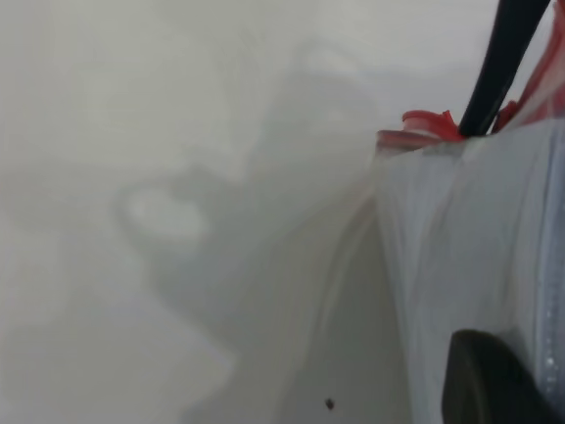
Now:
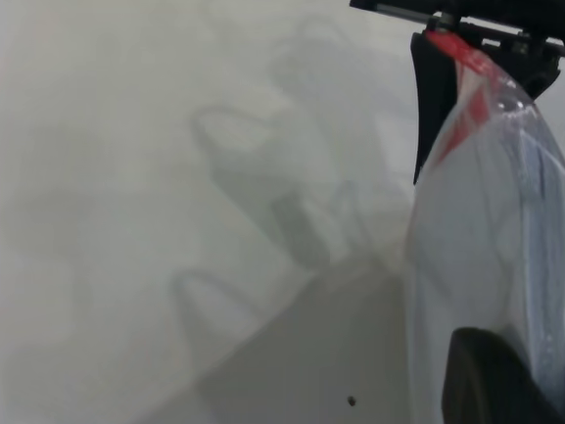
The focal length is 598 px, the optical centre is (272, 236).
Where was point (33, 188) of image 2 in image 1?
out of view
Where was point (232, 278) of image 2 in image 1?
[194, 283]
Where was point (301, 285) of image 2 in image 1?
[269, 283]
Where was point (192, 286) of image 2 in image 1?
[150, 296]
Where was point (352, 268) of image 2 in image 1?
[322, 259]
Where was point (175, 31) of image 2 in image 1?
[115, 12]
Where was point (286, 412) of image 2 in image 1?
out of view
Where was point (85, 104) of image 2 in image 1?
[20, 103]
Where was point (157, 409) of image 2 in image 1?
out of view
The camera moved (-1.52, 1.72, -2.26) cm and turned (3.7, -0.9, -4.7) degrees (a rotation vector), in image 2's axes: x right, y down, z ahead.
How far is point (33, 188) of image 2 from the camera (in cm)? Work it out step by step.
In image 1: out of view, so can't triangulate
Estimated depth: about 31.3 cm
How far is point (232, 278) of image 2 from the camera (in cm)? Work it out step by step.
In image 1: (194, 283)
Lens distortion: small
With the camera's turn undone = (194, 283) rotated by (-3.7, 0.9, 4.7) degrees = (198, 316)
Shift in y = 316 - 278 = 38 px
Pixels from centre = 316 - 236 = 80 px
Depth = (focal length * move down - pixels from centre * move ahead) / shift = (598 * 1.72 - 80 * (-2.26)) / 38 = (1028.56 - (-180.8)) / 38 = 1209.36 / 38 = 31.8 cm
